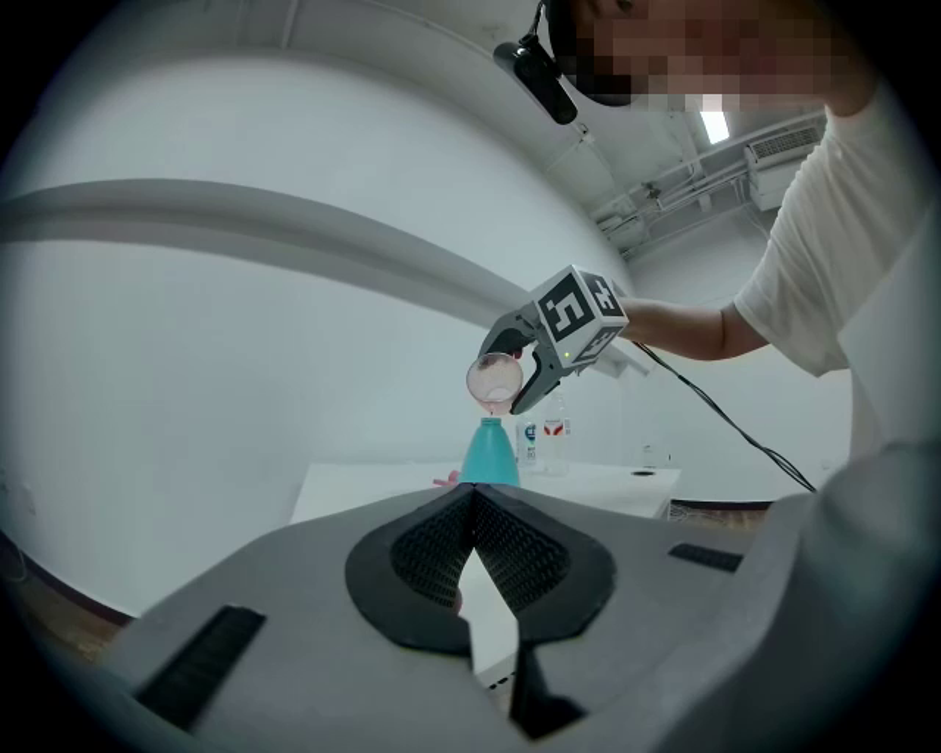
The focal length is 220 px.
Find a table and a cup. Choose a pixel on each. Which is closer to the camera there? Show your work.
Table: pixel (616, 489), depth: about 39.7 cm
Cup: pixel (496, 380), depth: about 30.7 cm
Comparison: 30.7 < 39.7
Answer: cup
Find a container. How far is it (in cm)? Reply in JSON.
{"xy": [488, 455], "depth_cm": 23.9}
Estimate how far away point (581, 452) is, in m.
1.34
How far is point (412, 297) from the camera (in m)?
0.83
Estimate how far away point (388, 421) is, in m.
0.70
